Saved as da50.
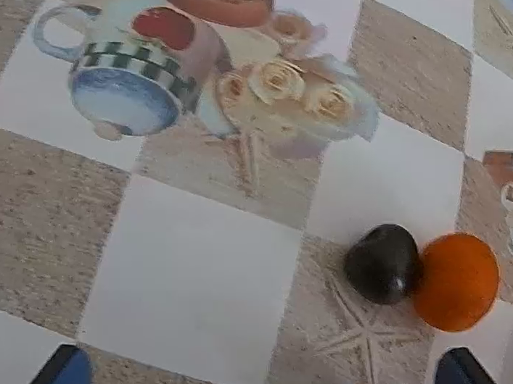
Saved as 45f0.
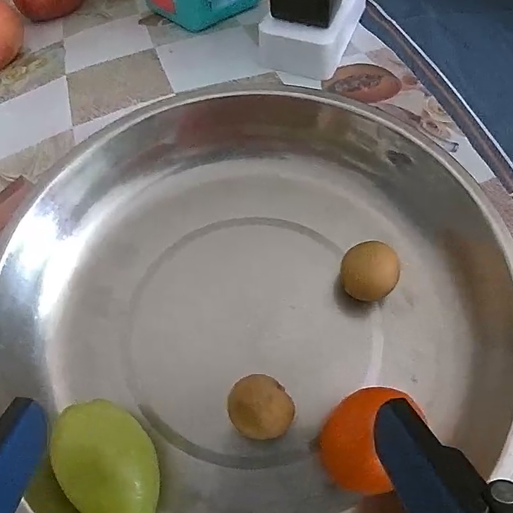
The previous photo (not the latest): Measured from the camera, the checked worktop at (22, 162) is 14.2 centimeters away.
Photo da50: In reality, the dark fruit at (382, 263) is 2.7 centimeters wide.
